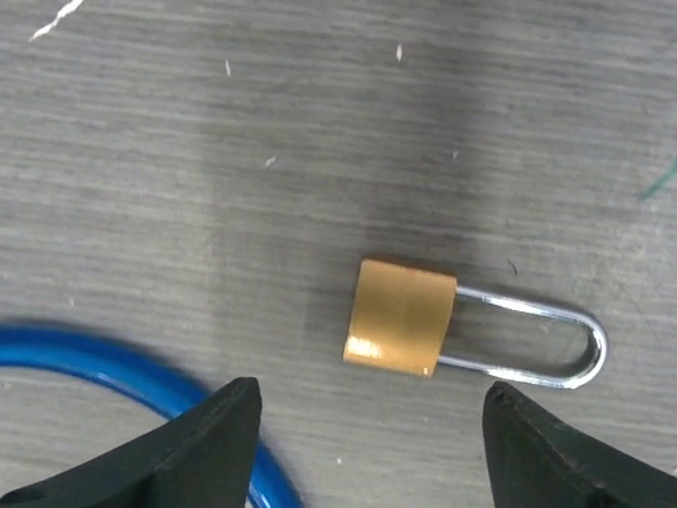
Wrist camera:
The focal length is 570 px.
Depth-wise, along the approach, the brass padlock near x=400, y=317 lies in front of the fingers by 1.5cm.
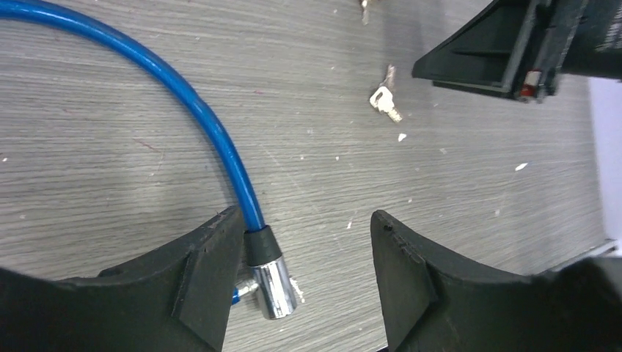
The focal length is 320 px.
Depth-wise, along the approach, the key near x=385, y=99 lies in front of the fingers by 16.9cm.
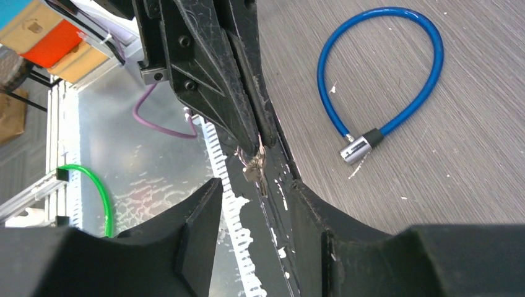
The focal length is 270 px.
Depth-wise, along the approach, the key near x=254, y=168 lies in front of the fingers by 1.3cm.
